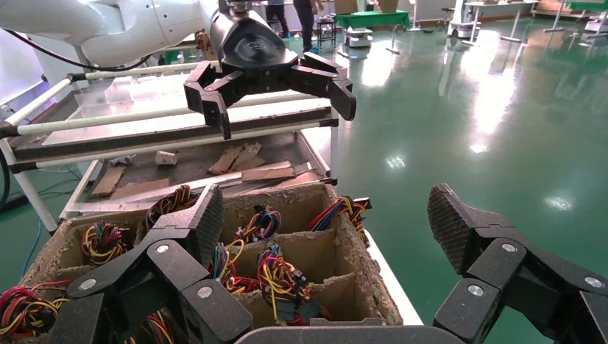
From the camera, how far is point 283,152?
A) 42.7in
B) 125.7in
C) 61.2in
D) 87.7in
C

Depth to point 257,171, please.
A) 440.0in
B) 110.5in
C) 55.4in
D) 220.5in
C

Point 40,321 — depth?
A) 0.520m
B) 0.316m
B

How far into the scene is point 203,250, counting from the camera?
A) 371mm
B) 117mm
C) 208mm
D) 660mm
B

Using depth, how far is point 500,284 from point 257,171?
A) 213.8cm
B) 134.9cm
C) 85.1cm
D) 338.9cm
B

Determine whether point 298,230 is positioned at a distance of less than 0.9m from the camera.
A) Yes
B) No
A

